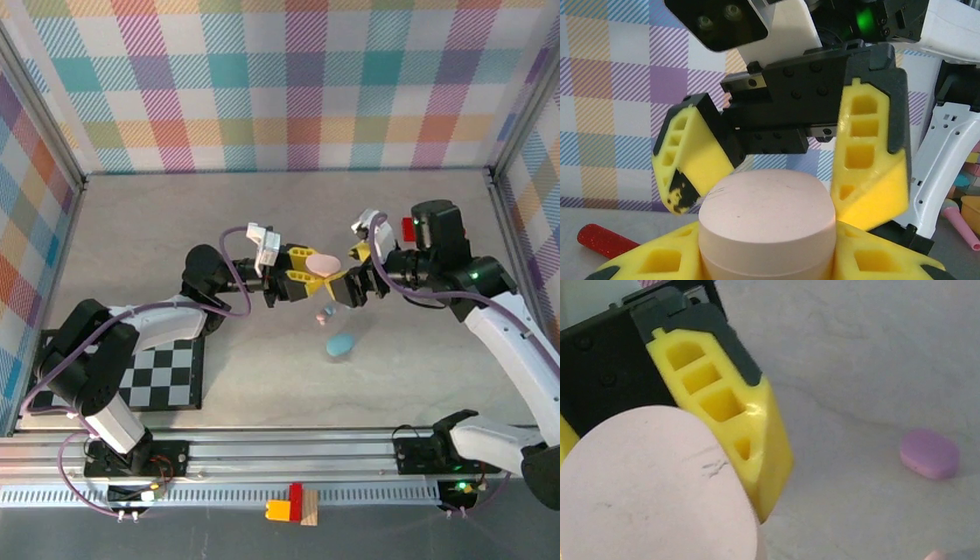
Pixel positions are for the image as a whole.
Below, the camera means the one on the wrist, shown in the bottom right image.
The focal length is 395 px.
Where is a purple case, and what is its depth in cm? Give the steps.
Pixel: (929, 452)
Edges: (902, 440), (958, 468)
Span in pixels = sqrt((958 - 902)**2 + (468 - 440)**2) = 63 px
Physical span ~ 5.9 cm
Depth = focal length * physical span / span in pixels = 395 * 5.9 / 63 = 37.0 cm
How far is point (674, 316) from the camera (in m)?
0.12
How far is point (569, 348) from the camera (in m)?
0.13
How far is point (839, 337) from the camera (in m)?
0.55
